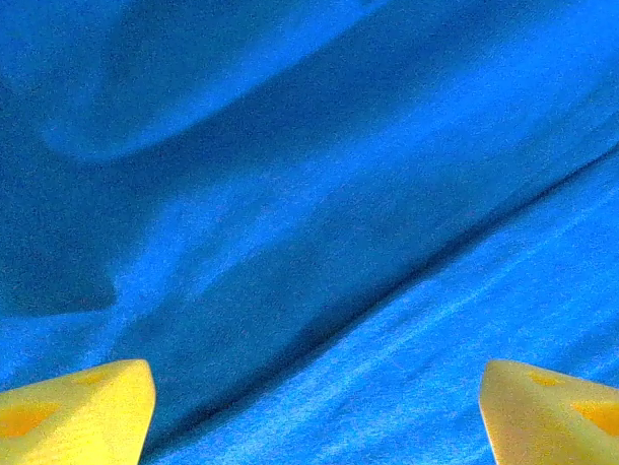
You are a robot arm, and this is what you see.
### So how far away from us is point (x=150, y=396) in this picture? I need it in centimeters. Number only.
9.4

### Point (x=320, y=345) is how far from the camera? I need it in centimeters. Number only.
12.4

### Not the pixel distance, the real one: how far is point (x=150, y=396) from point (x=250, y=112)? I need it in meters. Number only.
0.071

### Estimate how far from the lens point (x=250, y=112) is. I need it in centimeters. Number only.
9.5

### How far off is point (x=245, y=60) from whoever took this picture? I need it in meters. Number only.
0.090

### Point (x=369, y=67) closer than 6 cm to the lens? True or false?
False.

